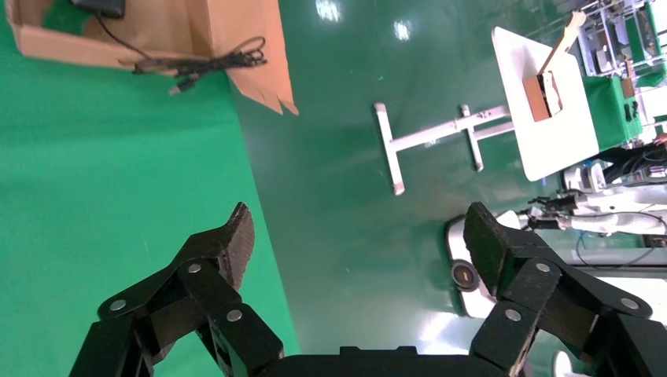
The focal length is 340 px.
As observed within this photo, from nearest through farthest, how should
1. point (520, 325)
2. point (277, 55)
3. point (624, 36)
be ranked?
point (520, 325)
point (277, 55)
point (624, 36)

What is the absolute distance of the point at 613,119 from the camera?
1.98 metres

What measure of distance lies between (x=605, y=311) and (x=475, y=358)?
47mm

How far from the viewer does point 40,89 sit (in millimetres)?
346

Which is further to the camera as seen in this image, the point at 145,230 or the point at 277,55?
the point at 277,55

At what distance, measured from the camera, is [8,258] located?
313mm

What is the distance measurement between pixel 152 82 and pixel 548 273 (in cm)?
45.8

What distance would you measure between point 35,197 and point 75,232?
4.8 centimetres

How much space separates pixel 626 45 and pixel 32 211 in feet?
14.46

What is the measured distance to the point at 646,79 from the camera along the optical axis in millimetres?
3123

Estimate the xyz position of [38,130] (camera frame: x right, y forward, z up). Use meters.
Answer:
(-0.297, 0.340, 0.062)

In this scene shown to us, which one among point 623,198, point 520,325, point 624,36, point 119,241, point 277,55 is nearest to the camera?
point 520,325

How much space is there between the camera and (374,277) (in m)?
1.21

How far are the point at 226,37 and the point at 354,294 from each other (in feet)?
2.94

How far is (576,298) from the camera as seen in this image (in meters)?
0.10

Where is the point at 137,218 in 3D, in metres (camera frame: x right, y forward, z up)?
(-0.225, 0.386, -0.030)

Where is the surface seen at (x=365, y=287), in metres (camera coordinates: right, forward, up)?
(0.101, 1.172, -0.324)

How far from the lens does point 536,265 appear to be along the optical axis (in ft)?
0.33

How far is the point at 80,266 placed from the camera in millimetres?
347

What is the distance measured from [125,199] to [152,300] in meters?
0.34

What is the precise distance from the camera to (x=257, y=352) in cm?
7.2

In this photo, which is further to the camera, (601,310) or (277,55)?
(277,55)

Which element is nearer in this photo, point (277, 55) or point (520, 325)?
point (520, 325)
